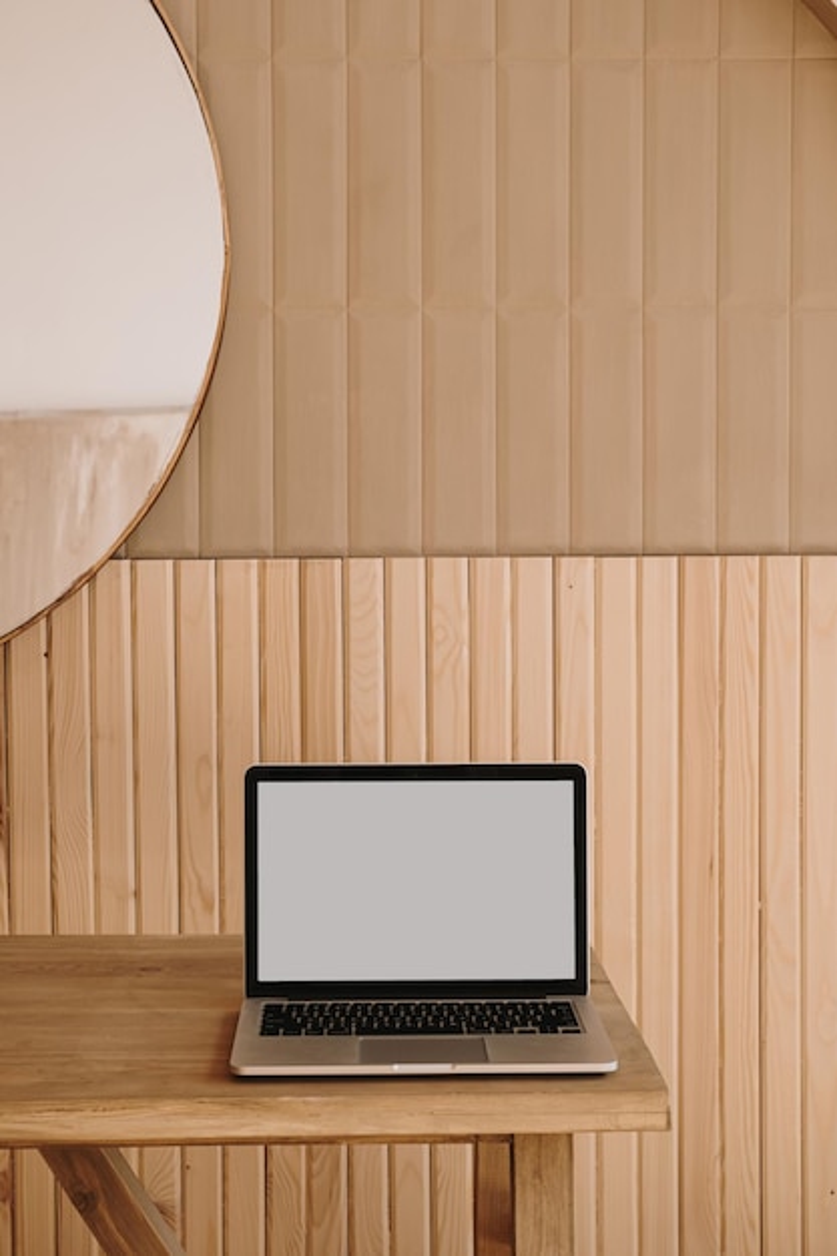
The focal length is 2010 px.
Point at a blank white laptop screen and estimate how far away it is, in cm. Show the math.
Pixel: (414, 883)
Opposite edges: (257, 883), (575, 883)
Size in the image = 575 - 257 = 318 px
Real size ≈ 29.0 cm
Depth = focal length * real size / size in the image = 2010 * 29.0 / 318 = 183.3 cm
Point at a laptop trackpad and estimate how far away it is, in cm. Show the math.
Pixel: (422, 1050)
Opposite edges: (362, 1050), (484, 1050)
Size in the image = 484 - 362 = 122 px
Real size ≈ 10.3 cm
Depth = focal length * real size / size in the image = 2010 * 10.3 / 122 = 169.7 cm
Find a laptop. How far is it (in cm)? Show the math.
Pixel: (418, 923)
Opposite edges: (245, 911), (587, 935)
Size in the image = sqrt((587 - 245)^2 + (935 - 911)^2) = 343 px
Real size ≈ 31.2 cm
Depth = focal length * real size / size in the image = 2010 * 31.2 / 343 = 182.8 cm
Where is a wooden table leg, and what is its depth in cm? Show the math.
Pixel: (542, 1194)
Opposite edges: (540, 1134), (542, 1254)
Size in the image = sqrt((542 - 540)^2 + (1254 - 1134)^2) = 120 px
Real size ≈ 9.9 cm
Depth = focal length * real size / size in the image = 2010 * 9.9 / 120 = 165.8 cm
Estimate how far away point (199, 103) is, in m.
2.159
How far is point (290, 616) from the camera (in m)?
2.197
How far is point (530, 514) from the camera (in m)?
2.212
